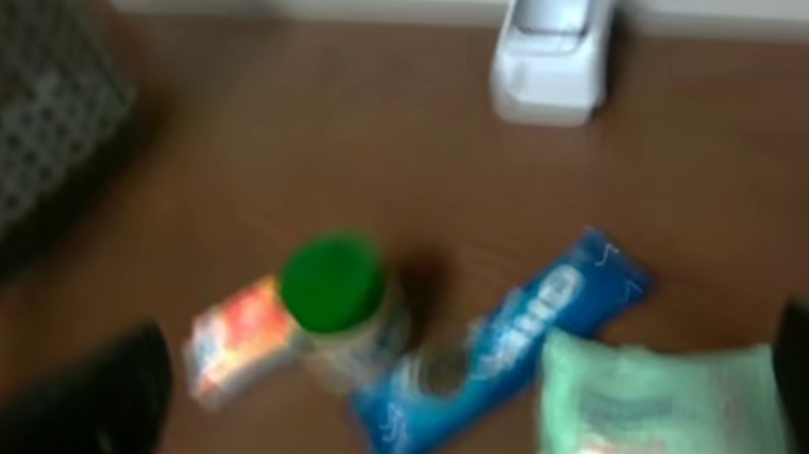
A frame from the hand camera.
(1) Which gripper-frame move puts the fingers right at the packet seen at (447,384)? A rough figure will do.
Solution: 8 millimetres left, 204 millimetres down, 187 millimetres forward
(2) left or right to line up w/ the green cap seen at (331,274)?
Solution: left
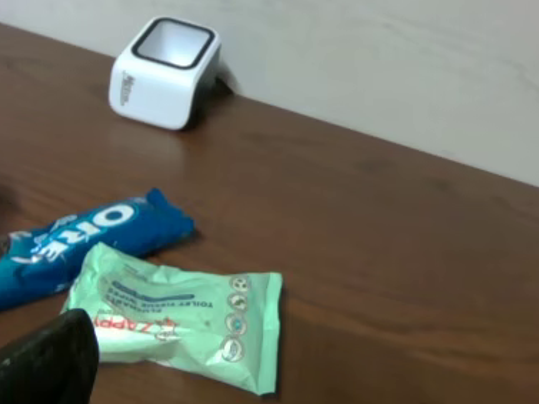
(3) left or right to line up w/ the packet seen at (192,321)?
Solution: left
